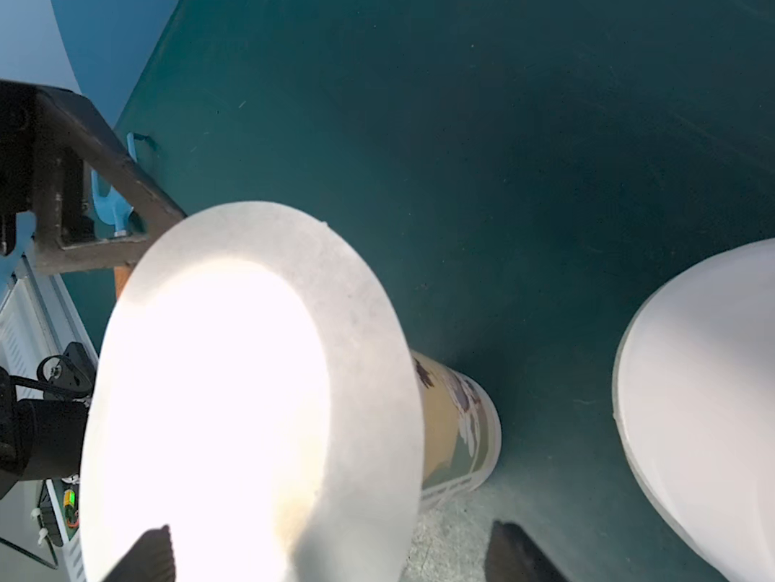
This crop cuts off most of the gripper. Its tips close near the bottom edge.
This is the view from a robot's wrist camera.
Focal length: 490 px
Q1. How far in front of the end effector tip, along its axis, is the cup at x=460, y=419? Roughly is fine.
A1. 9cm

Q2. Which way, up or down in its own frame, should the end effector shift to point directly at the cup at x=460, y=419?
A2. Down

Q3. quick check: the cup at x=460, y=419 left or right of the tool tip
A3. Right

